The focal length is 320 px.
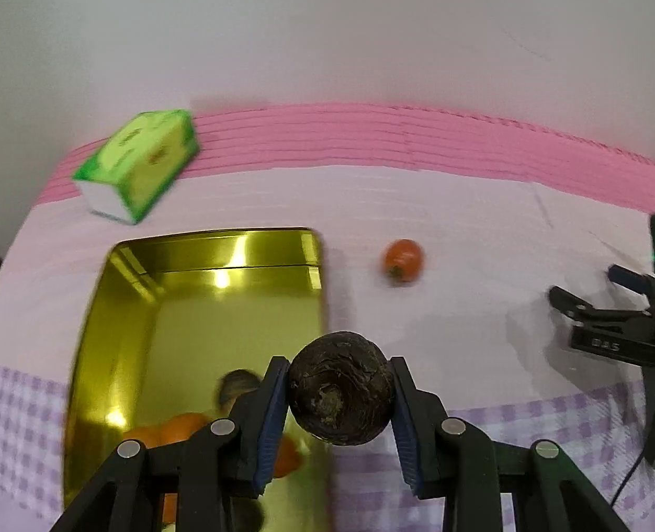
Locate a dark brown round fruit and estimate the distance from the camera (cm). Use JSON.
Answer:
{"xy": [339, 387], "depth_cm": 9.6}

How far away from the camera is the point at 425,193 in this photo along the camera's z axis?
12.20 inches

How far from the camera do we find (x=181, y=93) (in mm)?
387

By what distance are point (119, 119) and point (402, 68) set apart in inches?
17.19

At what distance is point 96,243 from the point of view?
28.9cm

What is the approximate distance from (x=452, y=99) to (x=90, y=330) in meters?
0.50

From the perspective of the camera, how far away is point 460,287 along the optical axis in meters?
0.25

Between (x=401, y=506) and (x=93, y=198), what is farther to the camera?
(x=93, y=198)

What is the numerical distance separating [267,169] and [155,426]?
271 millimetres

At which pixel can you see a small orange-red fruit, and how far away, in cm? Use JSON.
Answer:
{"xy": [404, 261], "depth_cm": 23.5}

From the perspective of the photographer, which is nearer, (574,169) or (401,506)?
(401,506)

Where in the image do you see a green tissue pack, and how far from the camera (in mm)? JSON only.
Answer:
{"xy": [139, 163], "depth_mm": 277}

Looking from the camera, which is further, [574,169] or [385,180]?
[574,169]

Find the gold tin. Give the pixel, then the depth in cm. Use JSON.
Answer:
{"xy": [94, 346], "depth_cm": 18.8}

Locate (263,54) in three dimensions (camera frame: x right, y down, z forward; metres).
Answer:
(-0.085, -0.279, 0.352)

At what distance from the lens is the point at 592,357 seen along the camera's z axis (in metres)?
0.20

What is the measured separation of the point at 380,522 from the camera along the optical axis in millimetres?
151

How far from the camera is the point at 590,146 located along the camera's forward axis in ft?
1.26

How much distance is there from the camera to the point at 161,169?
1.021 ft

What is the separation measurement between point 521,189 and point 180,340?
0.38 meters

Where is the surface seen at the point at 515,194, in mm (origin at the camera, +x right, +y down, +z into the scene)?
(209, -83, 312)
